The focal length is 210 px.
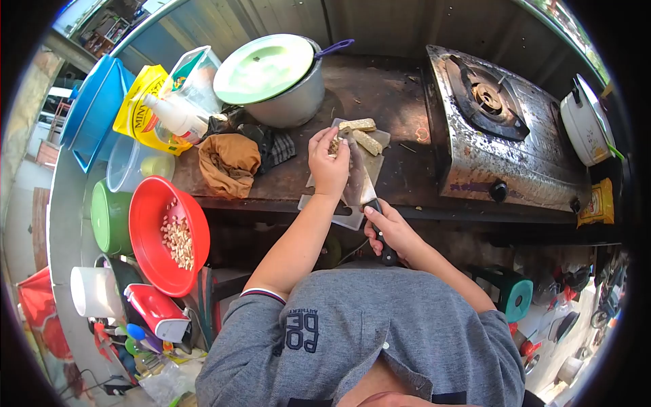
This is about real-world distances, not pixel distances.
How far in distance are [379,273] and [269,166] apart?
0.346 meters

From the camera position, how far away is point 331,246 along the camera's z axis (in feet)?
3.622

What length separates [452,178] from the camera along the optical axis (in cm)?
32.7

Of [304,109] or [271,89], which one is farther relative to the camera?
[304,109]

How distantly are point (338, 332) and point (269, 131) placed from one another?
1.433 ft

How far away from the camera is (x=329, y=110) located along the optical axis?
0.487 metres

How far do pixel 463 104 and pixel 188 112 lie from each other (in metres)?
0.632

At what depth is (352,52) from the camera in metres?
0.514

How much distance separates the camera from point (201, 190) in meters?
0.526

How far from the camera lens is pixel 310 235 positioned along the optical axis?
0.340 metres

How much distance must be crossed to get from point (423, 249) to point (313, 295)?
0.194 meters

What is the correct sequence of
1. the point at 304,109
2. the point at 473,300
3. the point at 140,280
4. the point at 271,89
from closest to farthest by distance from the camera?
the point at 473,300 < the point at 271,89 < the point at 304,109 < the point at 140,280

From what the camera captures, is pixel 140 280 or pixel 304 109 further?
pixel 140 280

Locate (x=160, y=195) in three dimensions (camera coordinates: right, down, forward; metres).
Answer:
(-0.502, -0.039, 0.529)

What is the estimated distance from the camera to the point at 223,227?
1236mm

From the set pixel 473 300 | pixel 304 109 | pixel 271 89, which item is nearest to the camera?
pixel 473 300

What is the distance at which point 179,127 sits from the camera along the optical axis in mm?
422

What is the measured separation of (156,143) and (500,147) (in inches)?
33.76

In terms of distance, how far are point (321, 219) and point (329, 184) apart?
6.0 centimetres

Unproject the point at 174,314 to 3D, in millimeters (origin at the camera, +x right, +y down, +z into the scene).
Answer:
(-396, 294, 420)

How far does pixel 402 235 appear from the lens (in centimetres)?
31.3

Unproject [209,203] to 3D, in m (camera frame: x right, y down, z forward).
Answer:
(-0.296, -0.011, 0.518)

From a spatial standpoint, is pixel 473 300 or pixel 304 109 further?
pixel 304 109
